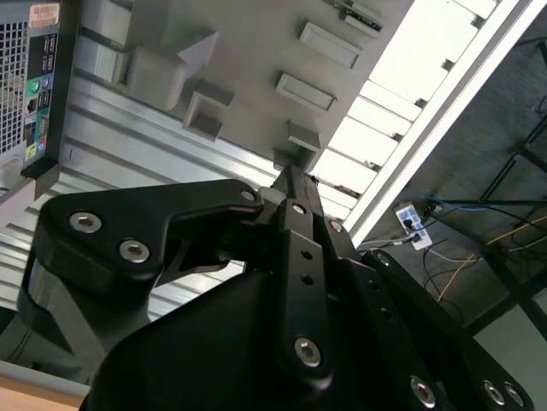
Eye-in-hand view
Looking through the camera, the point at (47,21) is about 0.3 m away.
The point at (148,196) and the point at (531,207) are 1.6 m apart.
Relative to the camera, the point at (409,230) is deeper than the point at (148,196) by 1.3 m.
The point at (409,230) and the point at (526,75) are 0.7 m apart.
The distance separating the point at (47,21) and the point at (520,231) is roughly 1.6 m.
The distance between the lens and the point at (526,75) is 1.1 m.
